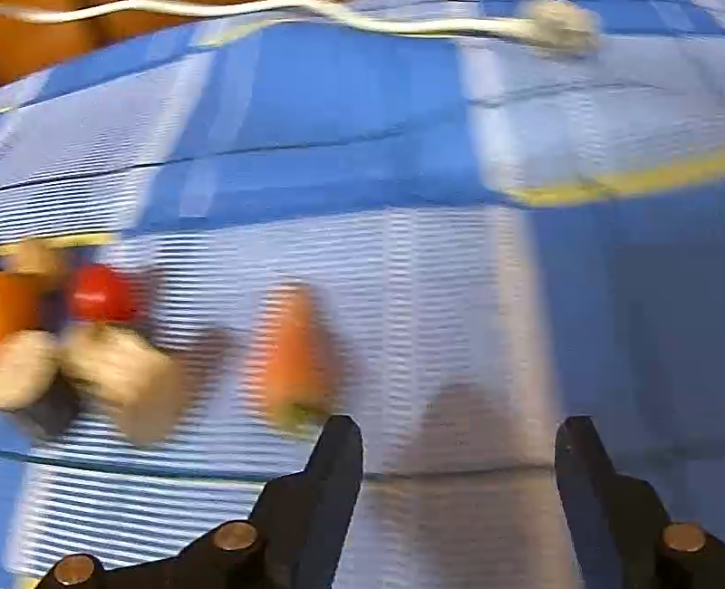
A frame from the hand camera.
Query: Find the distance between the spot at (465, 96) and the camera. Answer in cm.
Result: 22.9 centimeters from the camera.
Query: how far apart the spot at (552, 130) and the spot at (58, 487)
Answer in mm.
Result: Around 232 millimeters, point to point.
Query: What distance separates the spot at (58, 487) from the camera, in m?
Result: I'd estimate 0.166 meters.
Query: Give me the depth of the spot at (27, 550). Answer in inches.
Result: 6.0 inches from the camera.
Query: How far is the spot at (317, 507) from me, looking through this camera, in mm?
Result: The depth is 89 millimeters.
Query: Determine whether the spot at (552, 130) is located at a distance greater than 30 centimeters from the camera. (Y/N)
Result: N
